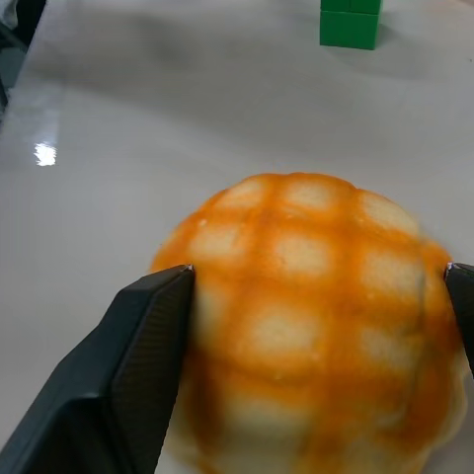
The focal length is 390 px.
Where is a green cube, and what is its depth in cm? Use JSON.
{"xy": [351, 23], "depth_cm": 21.6}
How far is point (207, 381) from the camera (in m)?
0.08
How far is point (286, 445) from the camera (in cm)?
7.5
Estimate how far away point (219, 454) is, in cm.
7.8
